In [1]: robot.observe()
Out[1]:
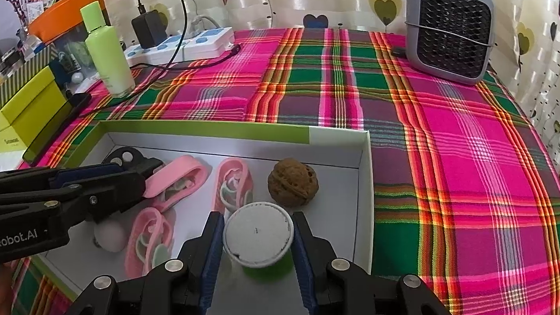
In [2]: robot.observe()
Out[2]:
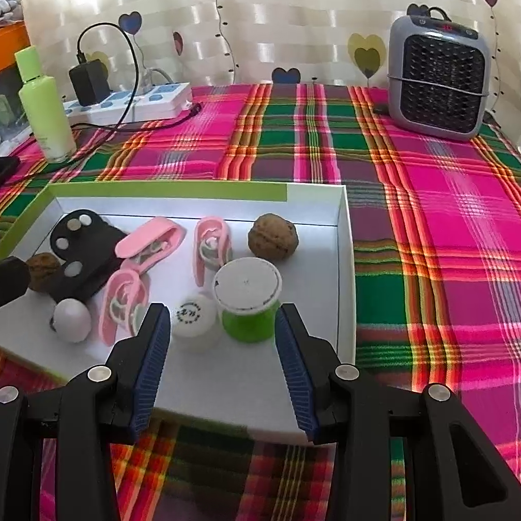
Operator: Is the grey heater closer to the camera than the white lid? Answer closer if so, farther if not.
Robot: farther
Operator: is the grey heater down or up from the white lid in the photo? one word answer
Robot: up
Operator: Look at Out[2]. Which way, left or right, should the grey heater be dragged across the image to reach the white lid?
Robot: left
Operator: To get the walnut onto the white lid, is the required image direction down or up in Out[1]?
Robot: down
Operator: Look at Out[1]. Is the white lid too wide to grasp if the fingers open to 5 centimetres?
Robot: no
